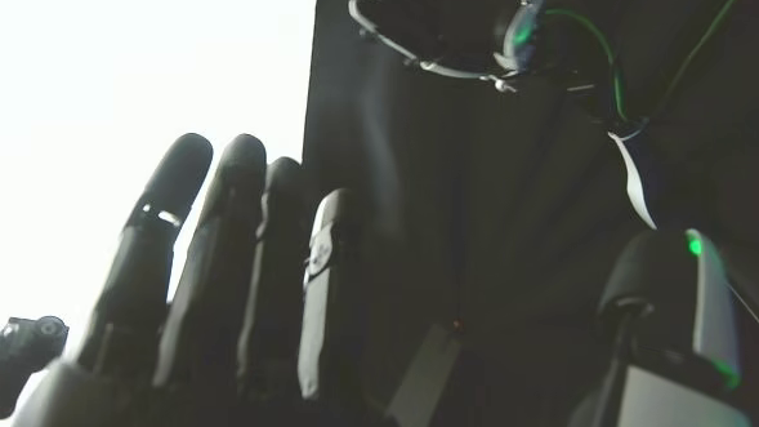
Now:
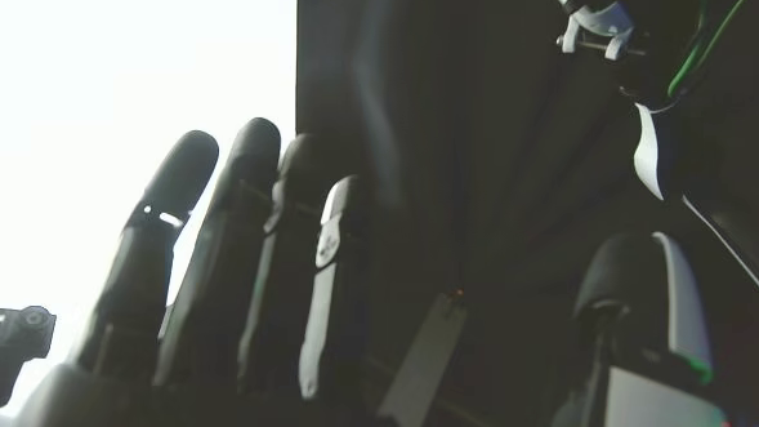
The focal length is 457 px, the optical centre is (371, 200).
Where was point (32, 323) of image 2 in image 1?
[47, 333]
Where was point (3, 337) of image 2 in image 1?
[16, 346]
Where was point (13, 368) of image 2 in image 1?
[21, 378]
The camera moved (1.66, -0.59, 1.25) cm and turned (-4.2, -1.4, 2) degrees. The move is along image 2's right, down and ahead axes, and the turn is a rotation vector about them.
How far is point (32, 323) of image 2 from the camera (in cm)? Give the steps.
Match in image 1: (47, 333)
Lens distortion: too large to triangulate
Depth by eye ~ 26.6 cm
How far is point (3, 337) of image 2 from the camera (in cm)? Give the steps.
Match in image 1: (16, 346)
Lens distortion: too large to triangulate
Depth by eye ~ 26.7 cm
